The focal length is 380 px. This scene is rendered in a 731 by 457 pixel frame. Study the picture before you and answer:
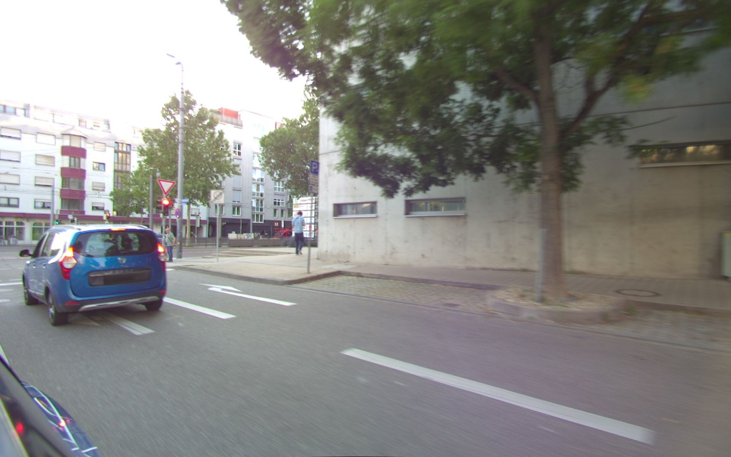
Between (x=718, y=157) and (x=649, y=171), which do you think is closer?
(x=649, y=171)

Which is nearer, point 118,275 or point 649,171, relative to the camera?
point 118,275

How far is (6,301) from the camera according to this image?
8.96 m

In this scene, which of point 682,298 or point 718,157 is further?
point 718,157

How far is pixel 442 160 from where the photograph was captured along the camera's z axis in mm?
8914

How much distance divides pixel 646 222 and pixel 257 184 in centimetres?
6927

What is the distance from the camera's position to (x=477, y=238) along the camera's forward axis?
11425 millimetres

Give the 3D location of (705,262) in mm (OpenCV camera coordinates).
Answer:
(8178, 804, 8980)

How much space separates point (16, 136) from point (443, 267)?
5872cm

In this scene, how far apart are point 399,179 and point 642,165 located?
19.9ft

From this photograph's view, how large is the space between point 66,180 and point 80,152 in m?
4.11

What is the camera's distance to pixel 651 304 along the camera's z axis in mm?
6780

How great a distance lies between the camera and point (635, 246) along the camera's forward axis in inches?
377

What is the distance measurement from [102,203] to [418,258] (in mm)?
56691

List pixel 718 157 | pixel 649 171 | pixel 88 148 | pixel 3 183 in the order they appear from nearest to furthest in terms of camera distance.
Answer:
pixel 649 171, pixel 718 157, pixel 3 183, pixel 88 148

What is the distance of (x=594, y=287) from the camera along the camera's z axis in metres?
8.28

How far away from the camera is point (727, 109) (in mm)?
8895

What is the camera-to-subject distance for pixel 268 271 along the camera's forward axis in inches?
523

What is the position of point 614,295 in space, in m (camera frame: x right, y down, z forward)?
(4.94, 1.28, 7.37)

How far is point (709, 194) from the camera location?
8983 mm

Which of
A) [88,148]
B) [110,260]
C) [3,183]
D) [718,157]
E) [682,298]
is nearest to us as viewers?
[110,260]

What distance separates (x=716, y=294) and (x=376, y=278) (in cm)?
739

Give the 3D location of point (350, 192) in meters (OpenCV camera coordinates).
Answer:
(-0.35, -1.25, 14.18)
